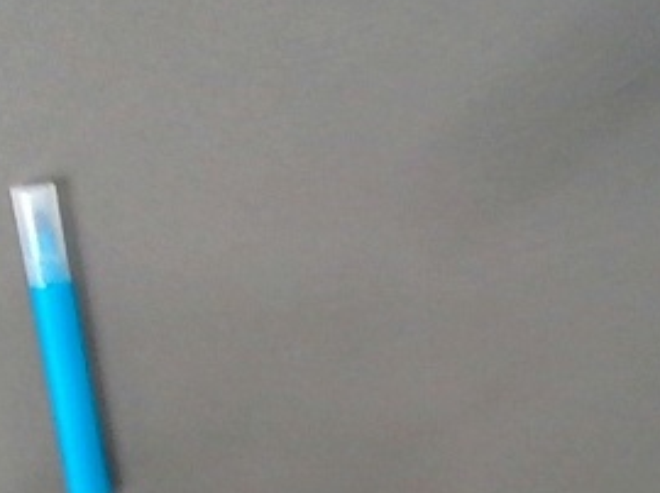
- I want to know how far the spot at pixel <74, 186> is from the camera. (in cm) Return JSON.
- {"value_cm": 33.9}
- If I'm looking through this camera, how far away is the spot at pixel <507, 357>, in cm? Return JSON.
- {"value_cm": 37.3}
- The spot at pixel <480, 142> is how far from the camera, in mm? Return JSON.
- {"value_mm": 348}
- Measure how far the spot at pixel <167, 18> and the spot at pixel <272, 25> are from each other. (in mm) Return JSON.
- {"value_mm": 35}
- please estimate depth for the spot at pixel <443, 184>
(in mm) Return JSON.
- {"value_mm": 351}
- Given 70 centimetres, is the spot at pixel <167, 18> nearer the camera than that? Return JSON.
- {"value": true}
